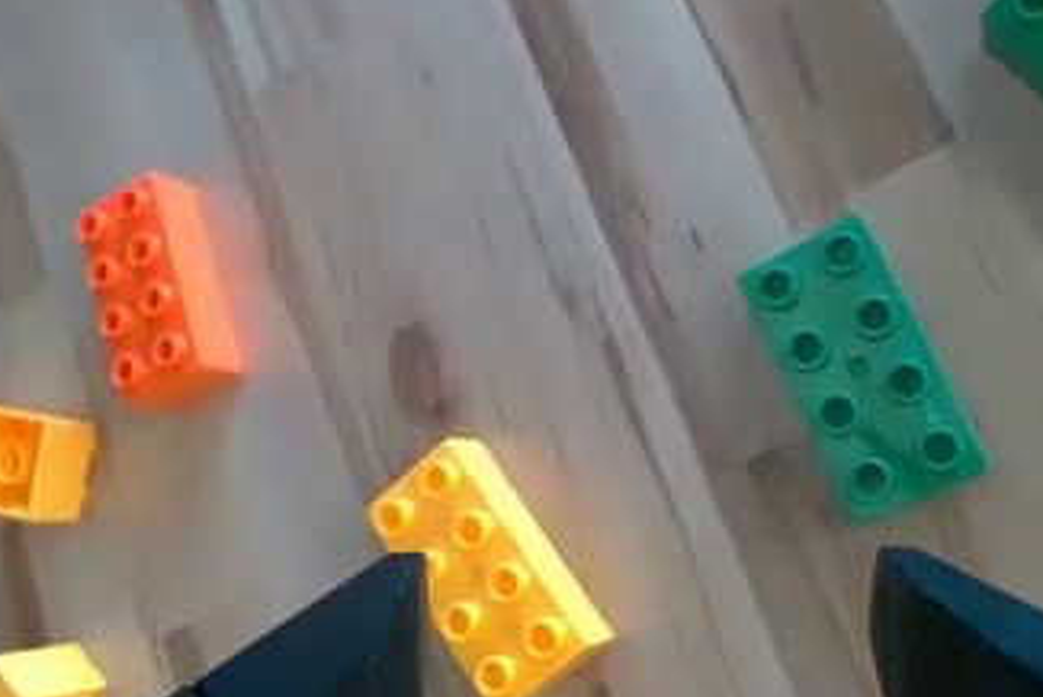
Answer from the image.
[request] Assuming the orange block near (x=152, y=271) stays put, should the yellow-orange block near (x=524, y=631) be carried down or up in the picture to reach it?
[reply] up
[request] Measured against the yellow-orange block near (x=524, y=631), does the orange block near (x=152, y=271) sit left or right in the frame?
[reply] left
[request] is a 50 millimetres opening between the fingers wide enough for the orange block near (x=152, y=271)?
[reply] yep
